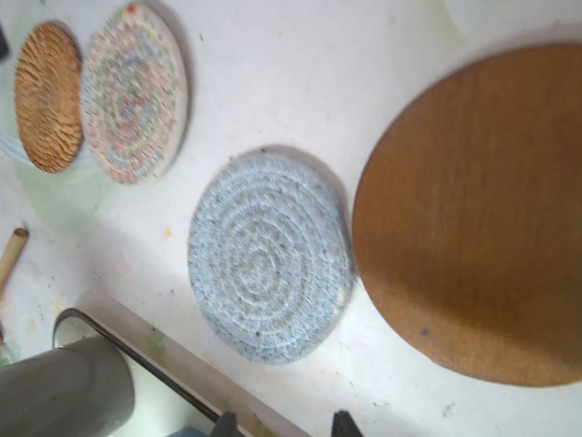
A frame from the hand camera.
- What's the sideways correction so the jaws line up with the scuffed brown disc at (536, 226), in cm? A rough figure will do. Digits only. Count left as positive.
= -9
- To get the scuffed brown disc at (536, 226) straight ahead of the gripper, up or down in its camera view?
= up
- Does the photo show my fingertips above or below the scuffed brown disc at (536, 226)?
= Below.
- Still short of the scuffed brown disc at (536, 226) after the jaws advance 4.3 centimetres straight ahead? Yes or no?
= No.
